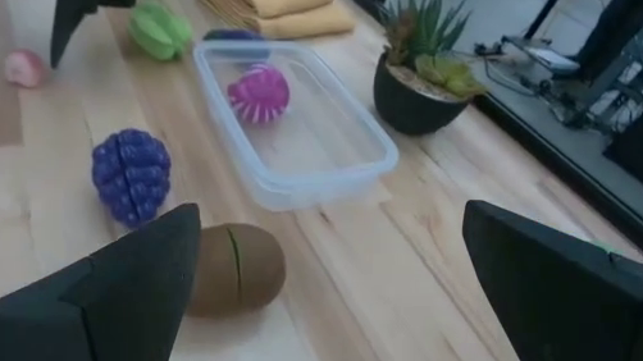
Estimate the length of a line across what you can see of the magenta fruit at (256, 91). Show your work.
Actual span ≈ 4.7 cm
Edges: (243, 74), (278, 117)
Span in pixels = √((278 - 243)² + (117 - 74)²) = 55 px
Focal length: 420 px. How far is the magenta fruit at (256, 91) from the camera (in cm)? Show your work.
Depth = focal length · actual span / span in pixels = 420 · 4.7 / 55 = 35.9 cm
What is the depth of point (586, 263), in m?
0.069
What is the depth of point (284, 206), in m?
0.313
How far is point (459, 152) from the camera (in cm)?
44.1
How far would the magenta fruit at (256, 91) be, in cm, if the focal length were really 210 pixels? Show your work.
Depth = focal length · actual span / span in pixels = 210 · 4.7 / 55 = 17.9 cm
